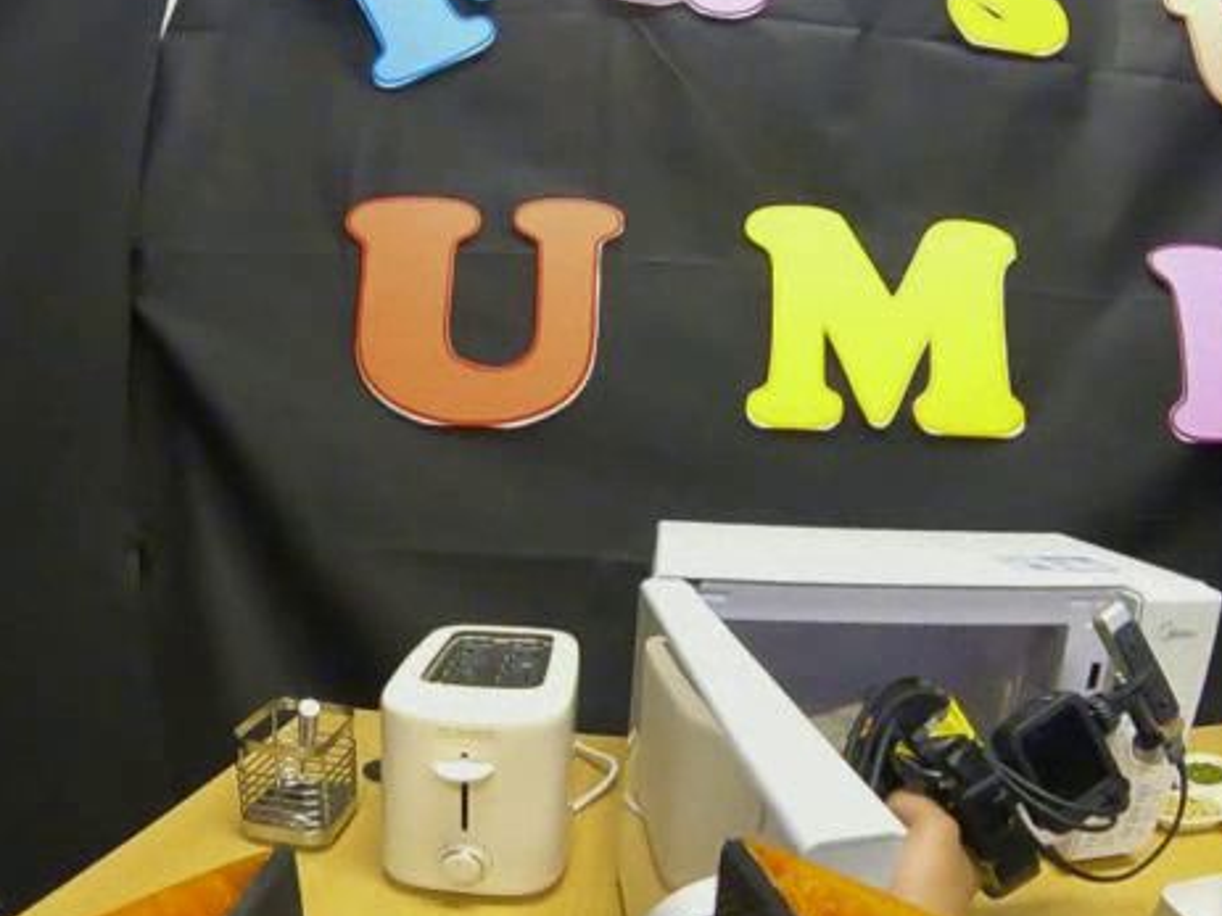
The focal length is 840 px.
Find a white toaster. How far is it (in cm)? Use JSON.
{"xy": [479, 700], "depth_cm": 49.0}
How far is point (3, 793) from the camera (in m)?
0.706
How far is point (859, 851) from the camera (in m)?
0.189
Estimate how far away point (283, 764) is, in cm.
54.4
